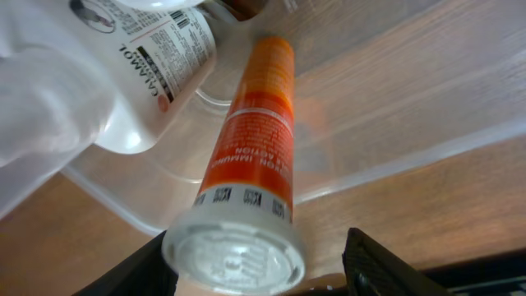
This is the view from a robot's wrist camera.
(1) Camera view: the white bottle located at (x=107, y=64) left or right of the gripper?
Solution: left
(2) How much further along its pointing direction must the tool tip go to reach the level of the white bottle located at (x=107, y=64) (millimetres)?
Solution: approx. 16 mm
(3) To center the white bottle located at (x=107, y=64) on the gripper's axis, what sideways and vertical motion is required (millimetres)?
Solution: left by 48 mm / up by 59 mm
